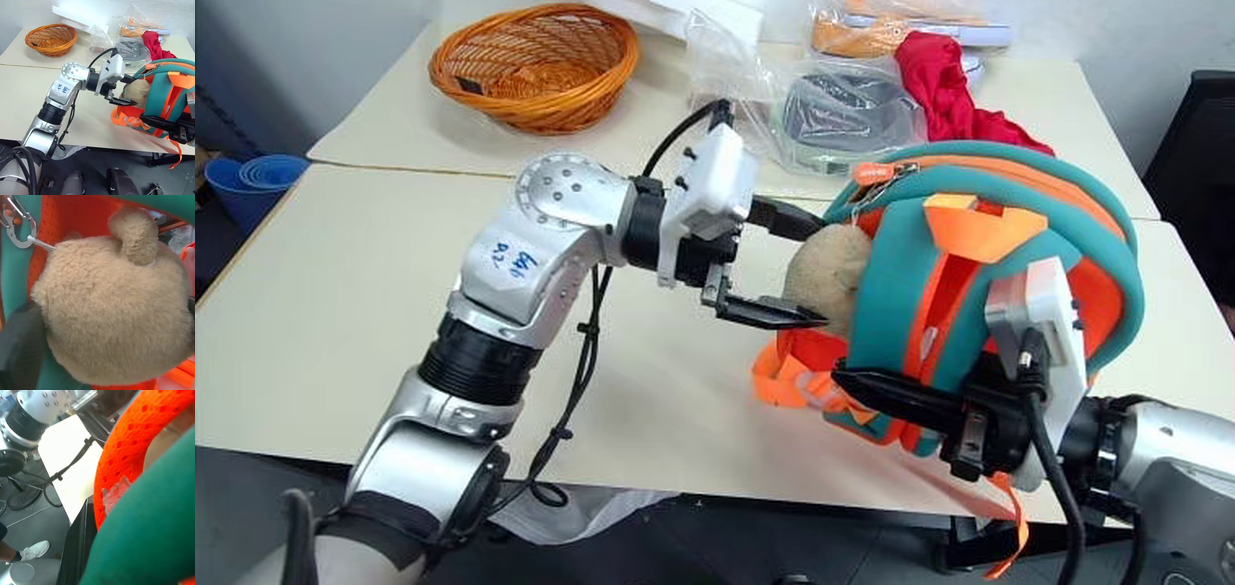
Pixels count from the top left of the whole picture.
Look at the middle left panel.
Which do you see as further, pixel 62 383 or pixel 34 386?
pixel 62 383

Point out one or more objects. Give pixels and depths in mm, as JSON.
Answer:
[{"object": "plush toy", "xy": [116, 312], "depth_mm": 78}]

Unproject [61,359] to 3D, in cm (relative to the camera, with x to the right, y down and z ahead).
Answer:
(-1.5, 2.8, 8.9)

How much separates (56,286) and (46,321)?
0.014m

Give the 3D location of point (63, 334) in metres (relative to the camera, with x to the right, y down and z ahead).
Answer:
(-0.013, 0.016, 0.083)

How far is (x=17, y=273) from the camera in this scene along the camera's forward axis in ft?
0.296

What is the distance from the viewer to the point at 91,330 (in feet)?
0.261

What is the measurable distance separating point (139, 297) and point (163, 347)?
2.2 centimetres

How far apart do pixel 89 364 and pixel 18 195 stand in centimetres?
7.2

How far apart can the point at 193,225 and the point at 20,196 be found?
0.071 metres

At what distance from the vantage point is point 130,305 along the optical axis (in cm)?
7.8

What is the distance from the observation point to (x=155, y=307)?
80 millimetres

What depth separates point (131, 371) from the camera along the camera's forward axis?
8.9 cm

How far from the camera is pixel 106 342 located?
0.265 feet

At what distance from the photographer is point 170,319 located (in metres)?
0.083

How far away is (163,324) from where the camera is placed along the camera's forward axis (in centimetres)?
8.2
